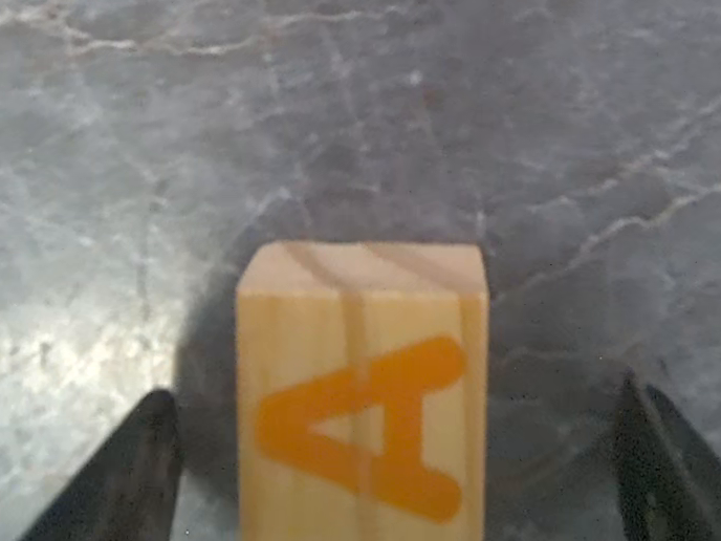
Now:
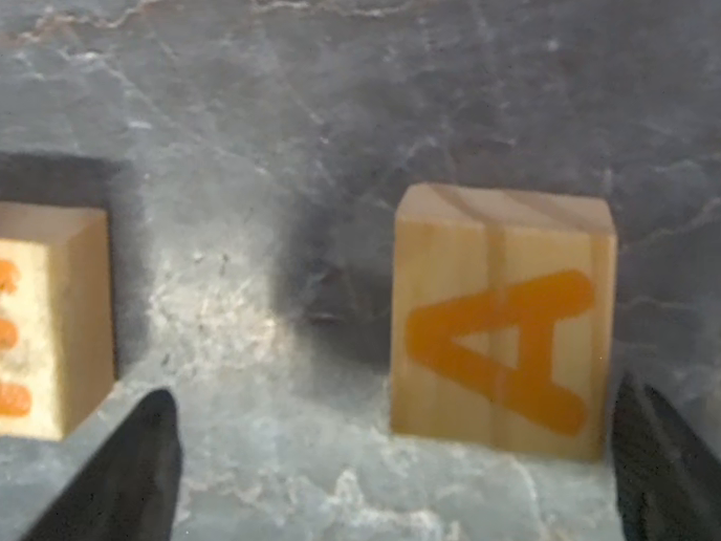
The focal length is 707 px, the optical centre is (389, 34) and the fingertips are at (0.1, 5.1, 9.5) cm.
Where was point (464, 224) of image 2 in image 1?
[316, 294]
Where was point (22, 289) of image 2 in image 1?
out of view
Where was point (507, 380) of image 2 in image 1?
[372, 467]
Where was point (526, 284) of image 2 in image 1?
[389, 357]
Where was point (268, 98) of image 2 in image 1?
[90, 154]
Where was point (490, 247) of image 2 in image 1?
[347, 318]
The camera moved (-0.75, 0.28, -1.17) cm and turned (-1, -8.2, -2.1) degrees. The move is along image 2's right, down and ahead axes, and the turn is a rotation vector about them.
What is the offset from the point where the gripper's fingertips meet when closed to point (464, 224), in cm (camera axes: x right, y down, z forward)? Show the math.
Same point in image 1: (316, 294)
Lens distortion: small
Without the rotation = (316, 294) rotated by (1, 8.2, 2.1) degrees = (408, 278)
Shift in x = 408 - 464 = -56 px
Pixels from centre = 408 - 389 = 19 px
Depth = (focal length * move right - pixels from centre * move ahead) / shift = (707 * (-0.75) - 19 * (-1.17)) / (-56) = (-530.25 - (-22.23)) / (-56) = -508.02 / (-56) = 9.1 cm
Right of the camera = (x - centre x) * depth / focal length = (464 - 389) * 9.1 / 707 = 1.0 cm
Down from the camera = (y - centre y) * depth / focal length = (224 - 34) * 9.1 / 707 = 2.4 cm
Offset = (right, down, depth) - fingertips = (1.0, 2.4, 9.1) - (0.1, 5.1, 9.5) = (0.9, -2.7, -0.4) cm
Between the fingers? no
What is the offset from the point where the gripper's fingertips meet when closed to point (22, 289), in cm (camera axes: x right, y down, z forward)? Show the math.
Same point in image 1: out of view, so can't triangulate
Depth by eye: about 10.6 cm
Right of the camera: about -5.5 cm
Down from the camera: about 3.6 cm
Offset = (right, down, depth) - fingertips = (-5.5, 3.6, 10.6) - (0.1, 5.1, 9.5) = (-5.6, -1.5, 1.1) cm
Between the fingers? no
